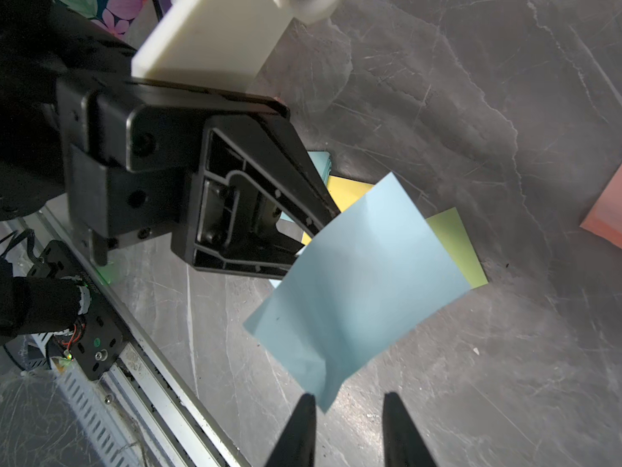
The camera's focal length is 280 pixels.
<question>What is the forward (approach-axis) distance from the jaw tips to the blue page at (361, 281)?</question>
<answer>About 3.7cm along the axis.</answer>
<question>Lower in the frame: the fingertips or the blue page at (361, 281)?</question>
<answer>The fingertips are lower in the frame.</answer>
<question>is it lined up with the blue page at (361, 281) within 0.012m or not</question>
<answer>no</answer>
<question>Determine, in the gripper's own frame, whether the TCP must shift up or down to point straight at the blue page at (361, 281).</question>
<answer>It's up in the gripper's frame.</answer>
